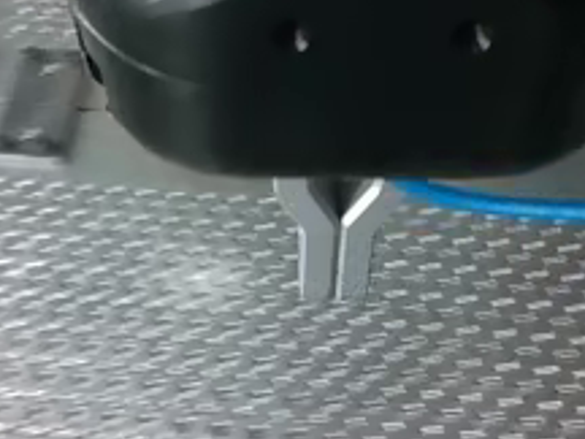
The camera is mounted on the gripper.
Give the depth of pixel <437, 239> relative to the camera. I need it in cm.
49 cm
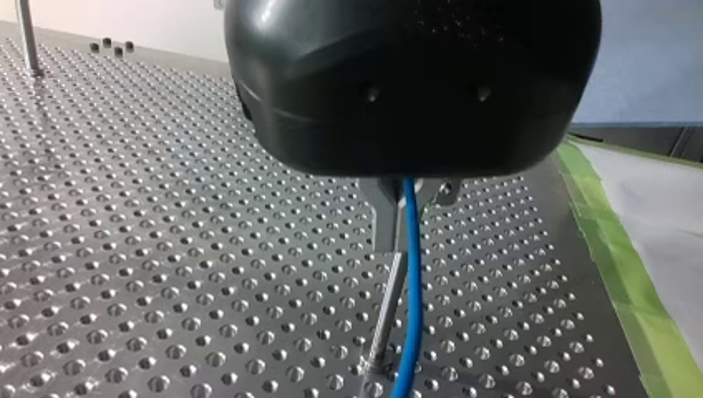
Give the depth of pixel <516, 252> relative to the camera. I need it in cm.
38 cm
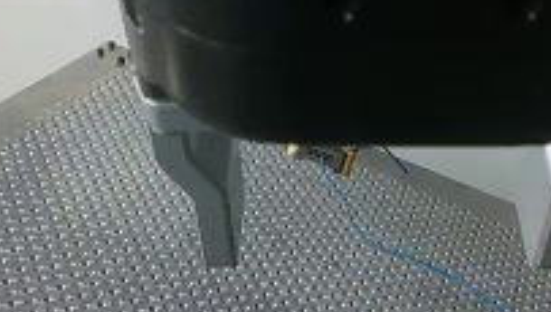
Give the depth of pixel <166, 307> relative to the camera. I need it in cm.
74 cm
